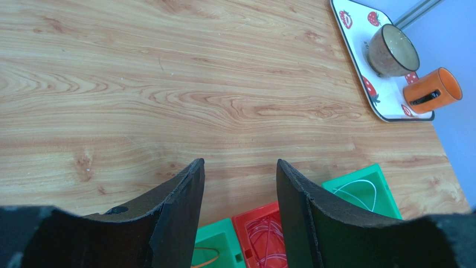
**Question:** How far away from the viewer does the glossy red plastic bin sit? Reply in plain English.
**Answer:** Around 308 mm.

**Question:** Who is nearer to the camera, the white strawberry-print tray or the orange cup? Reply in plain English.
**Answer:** It's the orange cup.

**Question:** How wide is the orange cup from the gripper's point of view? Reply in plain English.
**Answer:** 80 mm or so.

